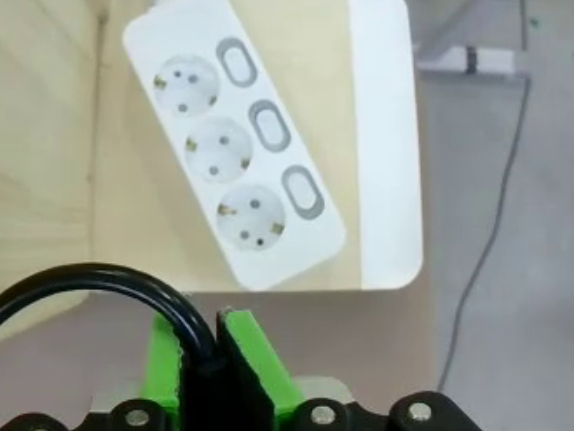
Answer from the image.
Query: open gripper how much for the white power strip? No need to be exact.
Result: I'd put it at 67 millimeters.
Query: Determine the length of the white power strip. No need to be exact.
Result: 174 millimeters, roughly.
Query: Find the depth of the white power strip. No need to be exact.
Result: 349 millimeters from the camera.
